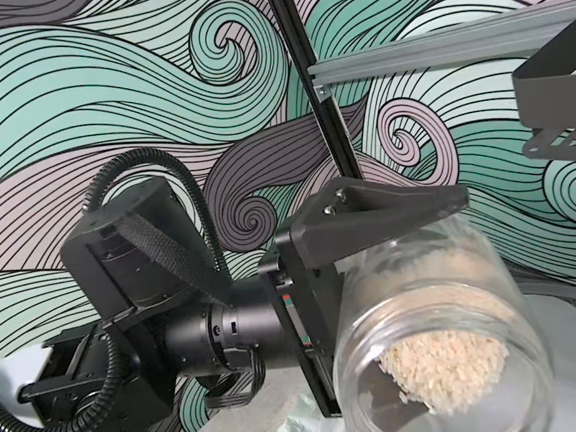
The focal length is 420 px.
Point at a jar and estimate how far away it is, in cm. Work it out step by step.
Location: (432, 281)
Opposite edges: (338, 401), (533, 324)
Size in the image = √((533 − 338)² + (401 − 324)²) = 210 px
Physical size ≈ 7.9 cm
Depth = focal length × physical size ÷ size in the image = 420 × 7.9 ÷ 210 = 15.8 cm
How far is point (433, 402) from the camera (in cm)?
16.9
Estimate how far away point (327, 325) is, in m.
0.22
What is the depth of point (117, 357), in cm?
24.6
